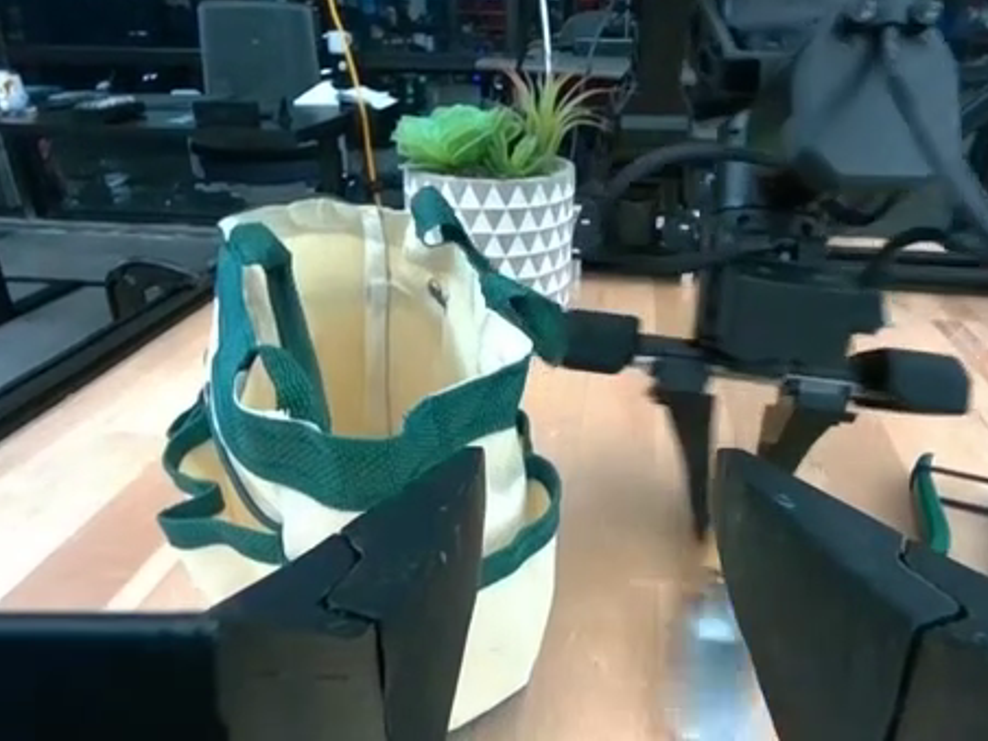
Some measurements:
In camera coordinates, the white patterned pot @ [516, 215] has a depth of 0.51 m.
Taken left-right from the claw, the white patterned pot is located 0.02 m to the left.
